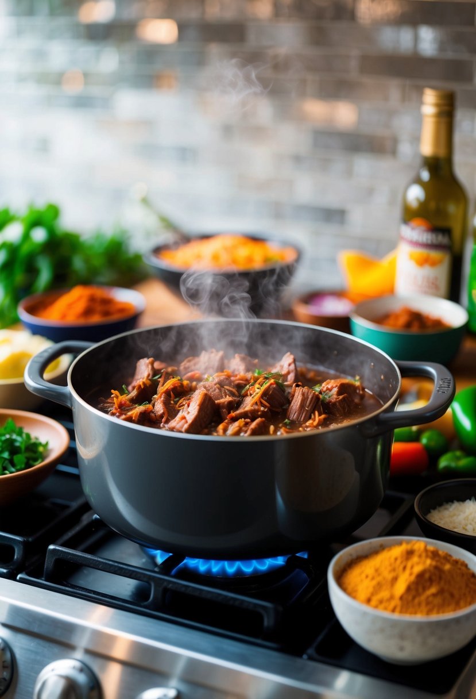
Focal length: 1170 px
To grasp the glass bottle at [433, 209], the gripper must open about 0.08 metres.
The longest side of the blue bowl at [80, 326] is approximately 0.14 metres.
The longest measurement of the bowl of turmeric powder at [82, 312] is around 0.15 metres.
